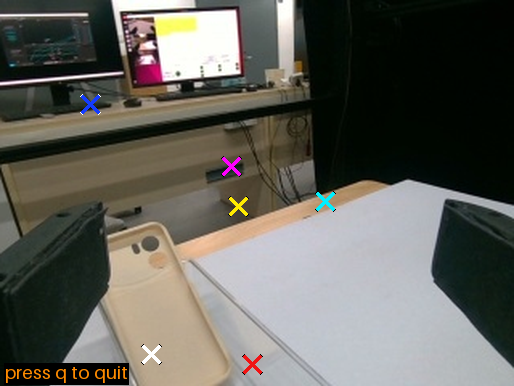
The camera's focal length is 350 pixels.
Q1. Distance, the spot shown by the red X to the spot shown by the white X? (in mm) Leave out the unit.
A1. 93

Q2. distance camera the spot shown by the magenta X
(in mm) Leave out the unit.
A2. 1761

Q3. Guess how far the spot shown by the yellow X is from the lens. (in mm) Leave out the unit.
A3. 2284

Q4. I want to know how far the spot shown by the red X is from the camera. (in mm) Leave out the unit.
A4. 320

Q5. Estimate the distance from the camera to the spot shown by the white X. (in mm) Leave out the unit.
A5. 291

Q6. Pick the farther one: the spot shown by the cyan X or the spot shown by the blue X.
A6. spot shown by the blue X

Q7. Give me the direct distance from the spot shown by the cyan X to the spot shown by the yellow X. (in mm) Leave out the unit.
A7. 1580

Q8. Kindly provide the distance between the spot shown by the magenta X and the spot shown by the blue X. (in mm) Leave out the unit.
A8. 732

